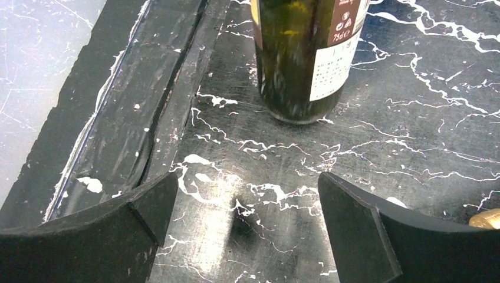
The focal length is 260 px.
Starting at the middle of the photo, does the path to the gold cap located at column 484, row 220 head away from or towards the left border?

away from

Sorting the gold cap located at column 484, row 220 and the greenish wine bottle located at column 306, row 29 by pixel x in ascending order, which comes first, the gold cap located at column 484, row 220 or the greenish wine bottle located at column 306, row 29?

the greenish wine bottle

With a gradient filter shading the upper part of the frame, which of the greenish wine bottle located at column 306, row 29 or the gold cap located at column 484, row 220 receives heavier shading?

the greenish wine bottle

